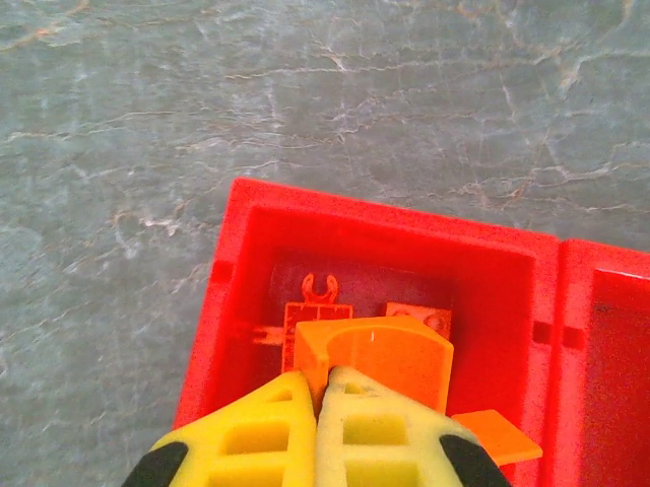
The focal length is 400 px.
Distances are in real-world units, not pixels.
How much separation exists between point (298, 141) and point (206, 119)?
0.055 meters

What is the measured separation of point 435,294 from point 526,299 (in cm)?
6.9

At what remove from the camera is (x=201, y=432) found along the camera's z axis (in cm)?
6.5

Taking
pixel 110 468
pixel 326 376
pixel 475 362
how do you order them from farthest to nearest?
pixel 110 468
pixel 475 362
pixel 326 376

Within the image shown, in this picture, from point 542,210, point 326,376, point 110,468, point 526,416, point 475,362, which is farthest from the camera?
point 542,210

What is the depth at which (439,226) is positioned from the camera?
5.58 inches

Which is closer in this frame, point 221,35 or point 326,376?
point 326,376

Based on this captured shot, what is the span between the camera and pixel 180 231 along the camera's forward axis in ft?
0.722

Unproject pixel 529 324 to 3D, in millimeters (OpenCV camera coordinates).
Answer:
(72, 27, 136)

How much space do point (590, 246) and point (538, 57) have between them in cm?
15.7

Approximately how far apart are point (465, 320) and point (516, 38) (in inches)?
7.00

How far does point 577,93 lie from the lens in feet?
0.774

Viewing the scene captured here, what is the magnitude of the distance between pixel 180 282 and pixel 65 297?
62 mm

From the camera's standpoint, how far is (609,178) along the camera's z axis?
227 mm

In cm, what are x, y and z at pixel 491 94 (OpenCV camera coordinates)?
(10.1, -8.9, 23.5)

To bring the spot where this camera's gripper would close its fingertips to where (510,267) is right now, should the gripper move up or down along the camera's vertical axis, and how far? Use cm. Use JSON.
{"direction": "up", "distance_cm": 2.6}

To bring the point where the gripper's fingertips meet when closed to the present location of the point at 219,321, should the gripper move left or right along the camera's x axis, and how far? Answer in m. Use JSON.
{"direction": "left", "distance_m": 0.035}

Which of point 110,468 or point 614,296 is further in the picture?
point 110,468

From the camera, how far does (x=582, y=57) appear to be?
9.46 inches

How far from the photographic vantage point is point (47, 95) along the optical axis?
23.5 centimetres

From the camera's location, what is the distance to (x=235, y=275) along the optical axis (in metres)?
0.138

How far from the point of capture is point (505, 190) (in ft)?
0.738

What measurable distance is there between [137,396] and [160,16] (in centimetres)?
22.3

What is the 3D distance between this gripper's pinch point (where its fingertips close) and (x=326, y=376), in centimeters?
1.3

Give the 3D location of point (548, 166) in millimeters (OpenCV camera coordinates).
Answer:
(131, -45, 228)

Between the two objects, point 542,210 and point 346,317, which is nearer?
point 346,317

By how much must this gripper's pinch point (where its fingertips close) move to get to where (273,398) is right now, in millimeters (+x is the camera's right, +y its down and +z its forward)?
(-10, -5, -16)
